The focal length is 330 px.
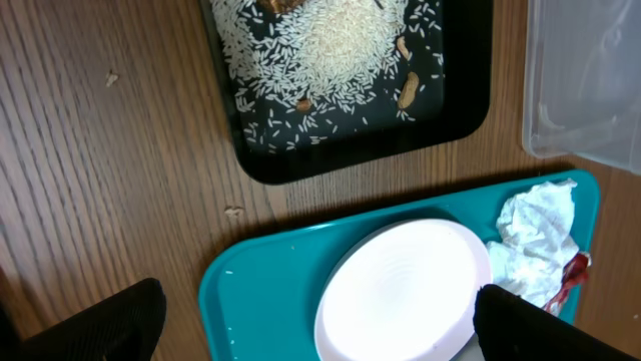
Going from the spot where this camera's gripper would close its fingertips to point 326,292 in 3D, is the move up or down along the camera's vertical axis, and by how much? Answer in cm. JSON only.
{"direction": "down", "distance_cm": 6.0}

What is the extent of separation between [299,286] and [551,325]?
23.7cm

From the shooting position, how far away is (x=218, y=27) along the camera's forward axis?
0.21m

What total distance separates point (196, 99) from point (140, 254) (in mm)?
121

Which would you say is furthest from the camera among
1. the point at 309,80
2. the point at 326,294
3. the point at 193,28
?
the point at 326,294

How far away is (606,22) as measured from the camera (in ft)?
0.94

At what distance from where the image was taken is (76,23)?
0.19 meters

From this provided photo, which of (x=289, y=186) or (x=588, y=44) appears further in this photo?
(x=588, y=44)

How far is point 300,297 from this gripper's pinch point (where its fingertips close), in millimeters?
208

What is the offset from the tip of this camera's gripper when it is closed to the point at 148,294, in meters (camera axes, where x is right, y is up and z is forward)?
(-0.045, 0.003, -0.009)

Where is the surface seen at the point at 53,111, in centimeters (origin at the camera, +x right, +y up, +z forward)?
(-16.5, 4.3, 19.8)

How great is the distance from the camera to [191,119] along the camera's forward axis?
0.22 m

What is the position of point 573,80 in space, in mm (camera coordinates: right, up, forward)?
(223, 89, 284)

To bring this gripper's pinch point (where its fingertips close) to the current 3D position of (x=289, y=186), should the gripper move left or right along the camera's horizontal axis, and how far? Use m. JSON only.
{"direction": "left", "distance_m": 0.024}

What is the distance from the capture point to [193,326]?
0.27 m

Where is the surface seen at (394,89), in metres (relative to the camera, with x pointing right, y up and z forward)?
(0.057, 0.072, 0.256)

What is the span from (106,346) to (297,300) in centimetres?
23.2

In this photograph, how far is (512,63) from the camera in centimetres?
28.4

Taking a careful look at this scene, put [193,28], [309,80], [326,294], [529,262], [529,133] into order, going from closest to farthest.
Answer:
[193,28] < [309,80] < [326,294] < [529,133] < [529,262]

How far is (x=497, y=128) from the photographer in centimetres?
30.1

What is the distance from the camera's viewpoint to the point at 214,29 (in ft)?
0.68

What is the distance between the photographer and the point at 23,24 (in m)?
0.18

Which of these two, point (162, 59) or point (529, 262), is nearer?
point (162, 59)

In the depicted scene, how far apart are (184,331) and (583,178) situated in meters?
0.41

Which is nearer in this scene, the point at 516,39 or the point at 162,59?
the point at 162,59

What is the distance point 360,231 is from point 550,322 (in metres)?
0.22

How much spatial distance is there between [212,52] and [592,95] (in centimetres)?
32.2
